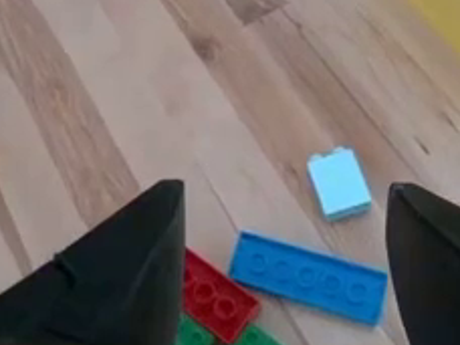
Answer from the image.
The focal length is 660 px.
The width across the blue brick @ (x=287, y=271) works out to 0.03 m.
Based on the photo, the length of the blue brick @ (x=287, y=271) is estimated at 0.10 m.
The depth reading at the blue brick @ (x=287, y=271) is 0.41 m.
